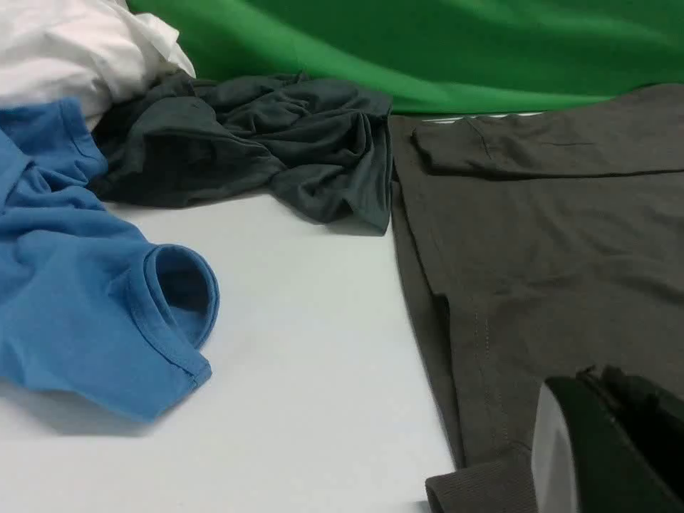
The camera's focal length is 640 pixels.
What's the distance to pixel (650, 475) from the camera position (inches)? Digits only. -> 3.4
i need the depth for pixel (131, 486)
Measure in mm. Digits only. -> 295
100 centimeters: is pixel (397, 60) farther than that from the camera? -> nope
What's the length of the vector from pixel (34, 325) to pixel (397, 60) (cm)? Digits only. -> 44.4
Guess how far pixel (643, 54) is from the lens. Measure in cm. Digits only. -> 65.4
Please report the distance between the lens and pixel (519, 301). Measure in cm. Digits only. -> 38.5
